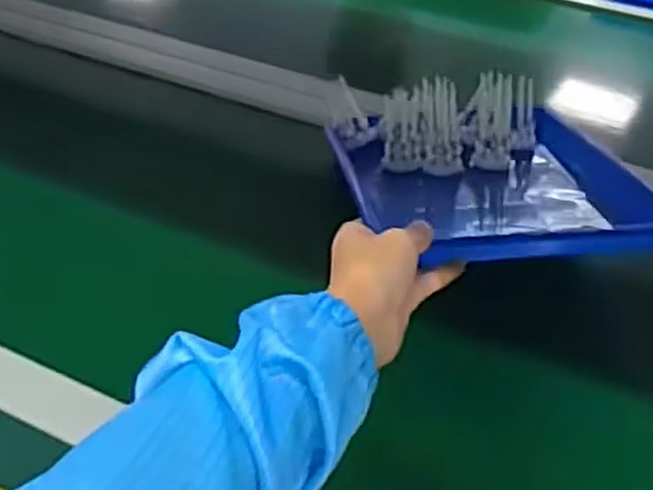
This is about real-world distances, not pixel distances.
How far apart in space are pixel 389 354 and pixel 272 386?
0.355ft

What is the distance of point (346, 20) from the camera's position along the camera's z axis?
1684mm

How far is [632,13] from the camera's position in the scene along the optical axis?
988 mm

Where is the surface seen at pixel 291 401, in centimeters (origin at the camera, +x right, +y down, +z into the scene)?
(-1.6, 7.4, 39.1)

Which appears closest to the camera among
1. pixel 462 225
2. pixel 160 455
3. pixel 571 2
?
pixel 160 455

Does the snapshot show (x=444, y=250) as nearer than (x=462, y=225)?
Yes

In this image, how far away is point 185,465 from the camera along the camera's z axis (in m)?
0.328

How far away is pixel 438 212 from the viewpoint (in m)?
0.789

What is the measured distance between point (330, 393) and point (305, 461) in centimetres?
4.0

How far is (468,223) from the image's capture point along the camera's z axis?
78.5 centimetres

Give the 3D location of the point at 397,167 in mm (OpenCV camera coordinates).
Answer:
(68, -73, 759)

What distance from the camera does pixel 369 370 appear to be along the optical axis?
43.7cm

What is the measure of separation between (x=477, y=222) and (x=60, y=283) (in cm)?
44.8

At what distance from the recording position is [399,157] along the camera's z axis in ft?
2.480

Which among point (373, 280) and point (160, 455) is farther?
point (373, 280)

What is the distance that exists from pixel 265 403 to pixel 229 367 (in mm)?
23

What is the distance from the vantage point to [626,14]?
3.271 feet

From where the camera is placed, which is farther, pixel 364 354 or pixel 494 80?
pixel 494 80

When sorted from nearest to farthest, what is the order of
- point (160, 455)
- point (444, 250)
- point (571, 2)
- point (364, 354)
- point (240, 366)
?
1. point (160, 455)
2. point (240, 366)
3. point (364, 354)
4. point (444, 250)
5. point (571, 2)

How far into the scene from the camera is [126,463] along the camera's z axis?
31.4 cm

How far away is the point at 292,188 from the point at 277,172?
0.109 feet

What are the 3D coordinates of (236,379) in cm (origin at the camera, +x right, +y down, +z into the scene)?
(-4.0, 6.1, 37.3)

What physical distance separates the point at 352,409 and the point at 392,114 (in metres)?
0.393
